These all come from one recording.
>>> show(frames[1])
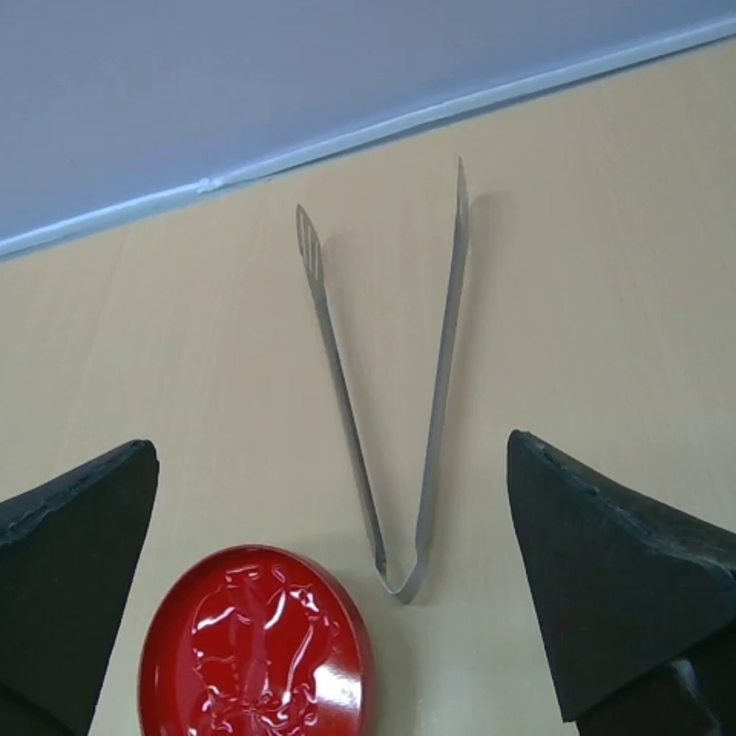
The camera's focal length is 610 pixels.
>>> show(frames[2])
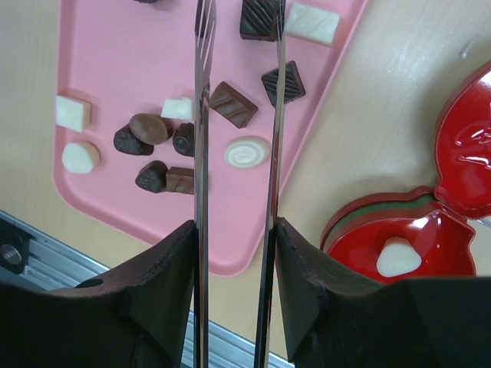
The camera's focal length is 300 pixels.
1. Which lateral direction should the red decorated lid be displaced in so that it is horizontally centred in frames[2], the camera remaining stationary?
Left
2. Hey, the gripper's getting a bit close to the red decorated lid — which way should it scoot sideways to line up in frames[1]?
Left
